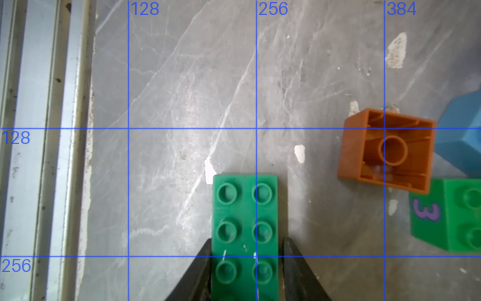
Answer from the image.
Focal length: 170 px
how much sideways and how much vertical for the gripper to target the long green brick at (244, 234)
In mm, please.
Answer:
left: 1, up: 20
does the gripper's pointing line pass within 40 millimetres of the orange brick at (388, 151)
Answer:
No.
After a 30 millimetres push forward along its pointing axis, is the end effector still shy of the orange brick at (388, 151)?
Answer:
No.
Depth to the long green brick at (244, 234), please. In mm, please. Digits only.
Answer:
79
